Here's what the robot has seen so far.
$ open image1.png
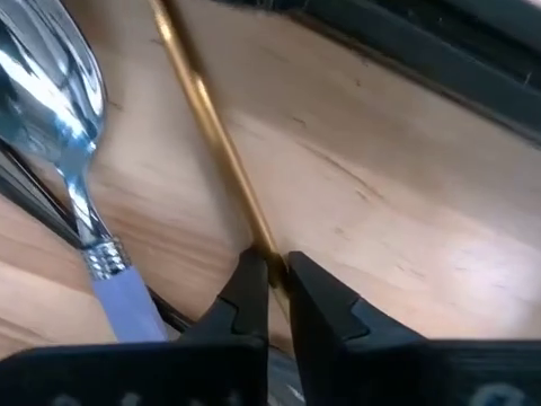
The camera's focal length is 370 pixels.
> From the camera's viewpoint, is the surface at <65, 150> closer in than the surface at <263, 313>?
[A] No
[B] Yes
[A] No
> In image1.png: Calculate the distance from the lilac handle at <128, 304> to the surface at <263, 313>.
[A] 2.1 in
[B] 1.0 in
[A] 2.1 in
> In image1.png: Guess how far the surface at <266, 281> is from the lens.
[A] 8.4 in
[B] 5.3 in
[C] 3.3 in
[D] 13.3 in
[C] 3.3 in
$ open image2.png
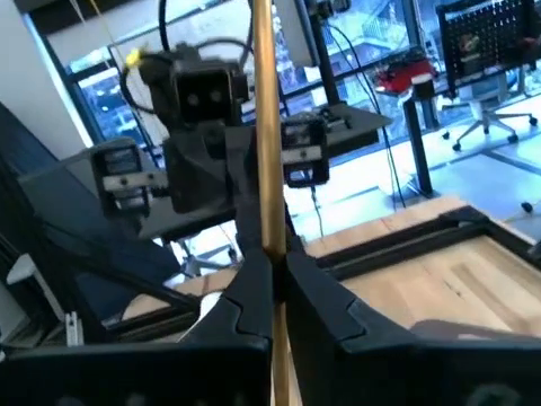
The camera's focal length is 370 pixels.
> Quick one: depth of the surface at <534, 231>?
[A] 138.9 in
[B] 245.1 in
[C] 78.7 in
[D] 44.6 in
[C] 78.7 in
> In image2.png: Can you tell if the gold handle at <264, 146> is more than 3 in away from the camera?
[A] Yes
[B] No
[A] Yes
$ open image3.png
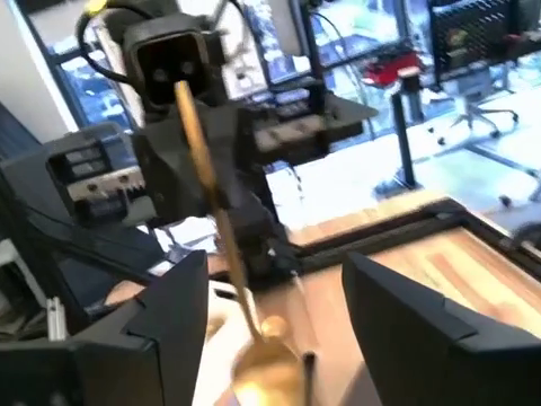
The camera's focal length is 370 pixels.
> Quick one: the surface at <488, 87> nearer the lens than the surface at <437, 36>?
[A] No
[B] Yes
[A] No
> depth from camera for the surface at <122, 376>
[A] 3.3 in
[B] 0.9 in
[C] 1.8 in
[C] 1.8 in
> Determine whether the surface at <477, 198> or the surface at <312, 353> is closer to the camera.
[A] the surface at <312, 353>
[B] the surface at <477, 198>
[A] the surface at <312, 353>
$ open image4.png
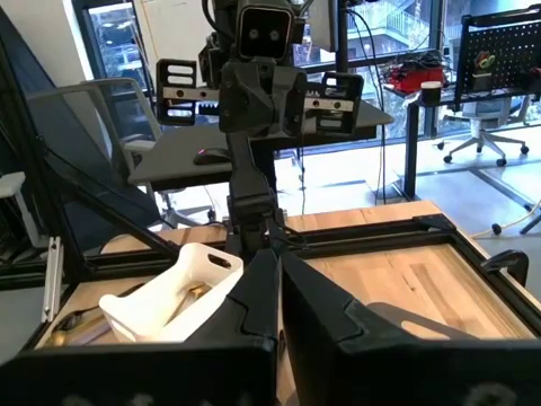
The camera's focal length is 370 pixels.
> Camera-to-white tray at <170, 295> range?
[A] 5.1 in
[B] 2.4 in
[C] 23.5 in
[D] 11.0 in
[C] 23.5 in
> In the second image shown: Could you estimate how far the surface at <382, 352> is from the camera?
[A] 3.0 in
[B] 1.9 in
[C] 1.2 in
[B] 1.9 in
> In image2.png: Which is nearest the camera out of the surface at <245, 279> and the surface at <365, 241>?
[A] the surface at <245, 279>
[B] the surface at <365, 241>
[A] the surface at <245, 279>
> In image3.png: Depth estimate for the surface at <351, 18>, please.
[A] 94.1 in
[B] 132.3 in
[B] 132.3 in
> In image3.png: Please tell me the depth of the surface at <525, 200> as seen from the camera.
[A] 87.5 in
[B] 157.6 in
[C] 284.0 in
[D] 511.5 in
[A] 87.5 in
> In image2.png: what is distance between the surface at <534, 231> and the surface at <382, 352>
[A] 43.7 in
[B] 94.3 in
[B] 94.3 in
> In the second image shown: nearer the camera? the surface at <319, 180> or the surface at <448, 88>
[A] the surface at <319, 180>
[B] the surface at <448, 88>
[A] the surface at <319, 180>
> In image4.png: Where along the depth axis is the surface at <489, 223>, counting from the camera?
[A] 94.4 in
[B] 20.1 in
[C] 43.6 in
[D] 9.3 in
[A] 94.4 in
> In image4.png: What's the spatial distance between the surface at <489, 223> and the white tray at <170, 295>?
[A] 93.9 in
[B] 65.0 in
[A] 93.9 in
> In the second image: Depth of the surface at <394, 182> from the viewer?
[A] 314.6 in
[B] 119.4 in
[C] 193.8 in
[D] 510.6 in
[B] 119.4 in
